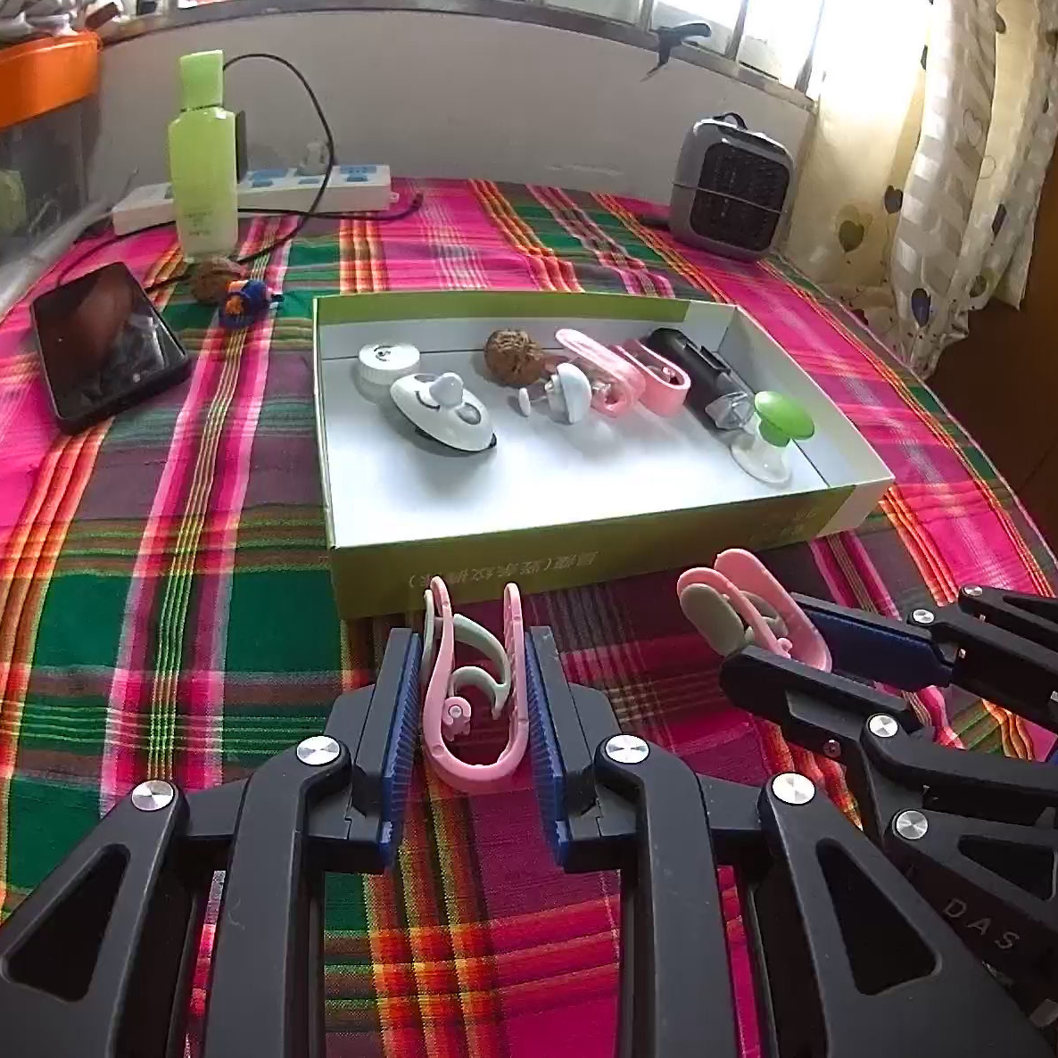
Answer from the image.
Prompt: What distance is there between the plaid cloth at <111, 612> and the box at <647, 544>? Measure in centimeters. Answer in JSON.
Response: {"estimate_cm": 18.1}

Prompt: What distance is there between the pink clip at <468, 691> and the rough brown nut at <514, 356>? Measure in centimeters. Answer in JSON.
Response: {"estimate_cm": 15.9}

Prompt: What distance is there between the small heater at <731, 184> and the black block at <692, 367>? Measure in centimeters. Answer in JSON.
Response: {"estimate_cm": 30.1}

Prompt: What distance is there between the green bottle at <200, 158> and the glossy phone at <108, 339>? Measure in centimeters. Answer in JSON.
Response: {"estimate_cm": 14.3}

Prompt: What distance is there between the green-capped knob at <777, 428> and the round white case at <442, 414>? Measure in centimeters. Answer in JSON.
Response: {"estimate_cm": 14.6}

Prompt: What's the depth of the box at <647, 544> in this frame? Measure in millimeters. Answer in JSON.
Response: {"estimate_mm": 171}

